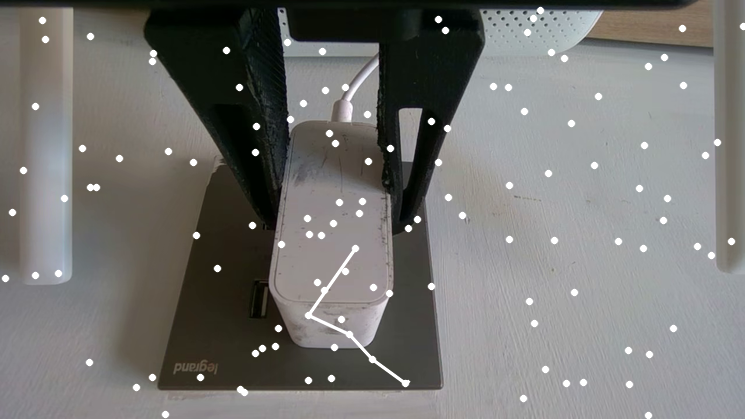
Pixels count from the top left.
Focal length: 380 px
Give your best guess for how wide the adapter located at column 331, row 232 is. 3.1 centimeters.
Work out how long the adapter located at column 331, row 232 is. 7.2 centimeters.
